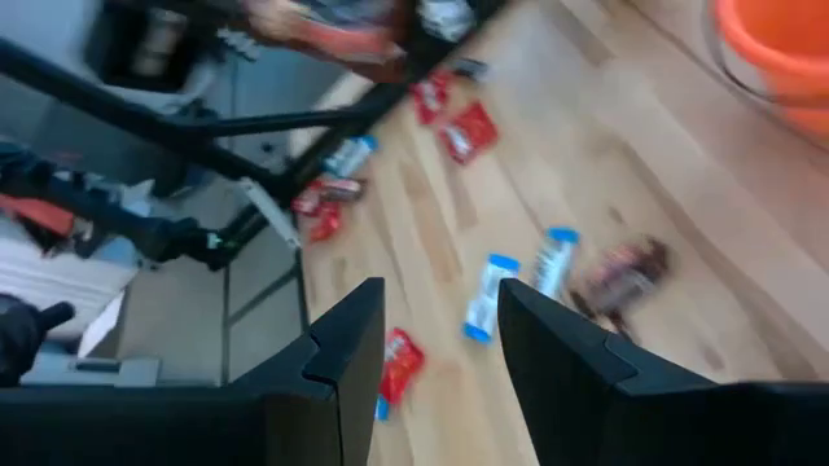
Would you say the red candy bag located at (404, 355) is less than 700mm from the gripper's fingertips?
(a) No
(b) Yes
(b)
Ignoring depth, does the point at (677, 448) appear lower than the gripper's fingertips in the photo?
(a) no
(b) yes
(b)
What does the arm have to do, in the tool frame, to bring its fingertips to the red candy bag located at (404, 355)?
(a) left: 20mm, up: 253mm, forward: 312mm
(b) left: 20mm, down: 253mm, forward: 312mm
(b)
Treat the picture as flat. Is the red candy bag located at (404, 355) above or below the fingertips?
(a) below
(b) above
(a)
